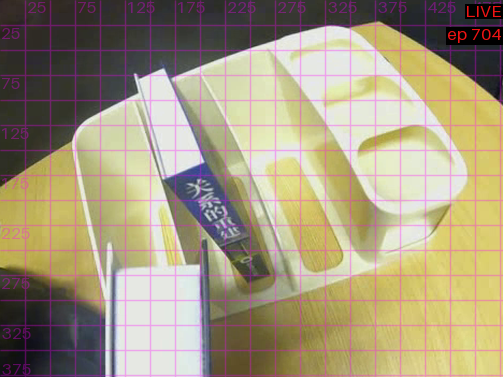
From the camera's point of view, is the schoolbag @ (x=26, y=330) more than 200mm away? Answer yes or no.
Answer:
yes
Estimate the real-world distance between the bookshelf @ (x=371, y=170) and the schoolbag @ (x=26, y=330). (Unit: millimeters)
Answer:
466mm
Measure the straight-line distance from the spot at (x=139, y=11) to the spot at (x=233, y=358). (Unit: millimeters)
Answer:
536mm
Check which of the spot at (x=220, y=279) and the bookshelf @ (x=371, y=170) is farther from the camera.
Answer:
the spot at (x=220, y=279)
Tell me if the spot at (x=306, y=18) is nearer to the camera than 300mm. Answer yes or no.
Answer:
no
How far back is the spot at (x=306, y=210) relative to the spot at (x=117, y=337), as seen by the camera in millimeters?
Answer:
326mm
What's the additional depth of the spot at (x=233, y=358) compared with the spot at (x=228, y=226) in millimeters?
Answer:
61mm
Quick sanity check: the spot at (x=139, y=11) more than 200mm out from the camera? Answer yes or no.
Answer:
yes
